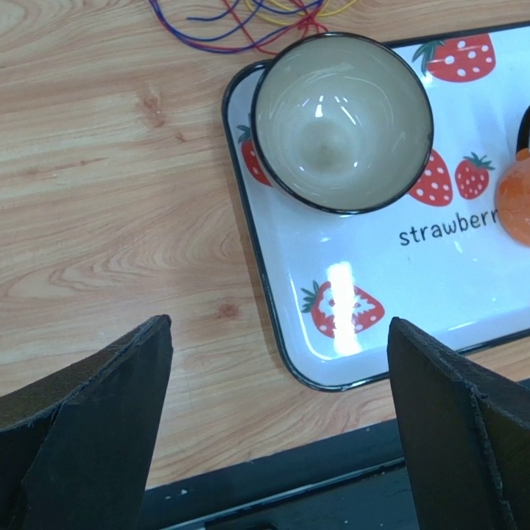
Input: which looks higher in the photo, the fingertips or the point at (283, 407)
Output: the fingertips
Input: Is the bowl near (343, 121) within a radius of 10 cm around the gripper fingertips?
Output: no
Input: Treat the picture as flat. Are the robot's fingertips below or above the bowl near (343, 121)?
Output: below
